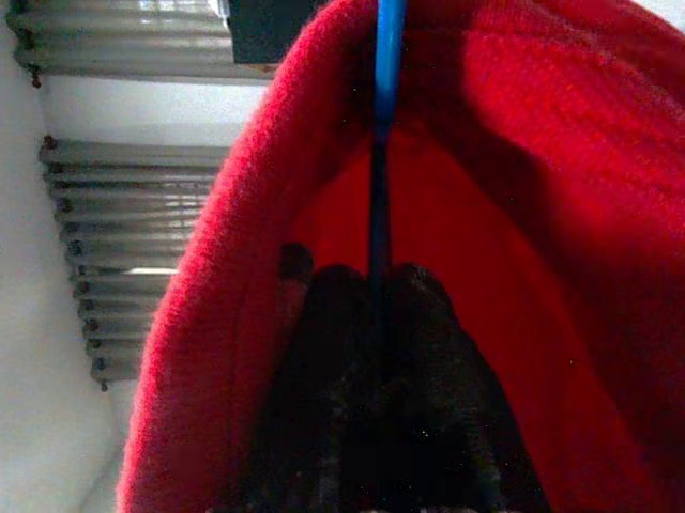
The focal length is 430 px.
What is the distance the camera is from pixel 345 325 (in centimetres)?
6.7

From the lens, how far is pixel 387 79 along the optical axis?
0.257ft

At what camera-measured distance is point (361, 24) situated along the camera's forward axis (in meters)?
0.071

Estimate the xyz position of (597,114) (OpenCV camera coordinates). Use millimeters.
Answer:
(40, -21, 67)

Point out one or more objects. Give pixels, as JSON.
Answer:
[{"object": "blue hanger", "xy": [384, 63]}]

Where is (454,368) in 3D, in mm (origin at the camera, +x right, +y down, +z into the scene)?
(16, 17, 61)

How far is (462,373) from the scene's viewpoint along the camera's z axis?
60 mm

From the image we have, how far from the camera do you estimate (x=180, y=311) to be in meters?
0.061

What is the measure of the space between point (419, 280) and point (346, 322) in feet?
0.056

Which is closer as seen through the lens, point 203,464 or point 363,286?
point 203,464

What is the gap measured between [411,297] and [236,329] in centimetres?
2.9

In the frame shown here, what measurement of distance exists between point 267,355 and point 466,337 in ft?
0.103

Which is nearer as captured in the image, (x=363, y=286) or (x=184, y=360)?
(x=184, y=360)

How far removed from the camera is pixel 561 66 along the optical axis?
68 millimetres

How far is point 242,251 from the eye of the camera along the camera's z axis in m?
0.062

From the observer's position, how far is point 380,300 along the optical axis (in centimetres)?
8.1
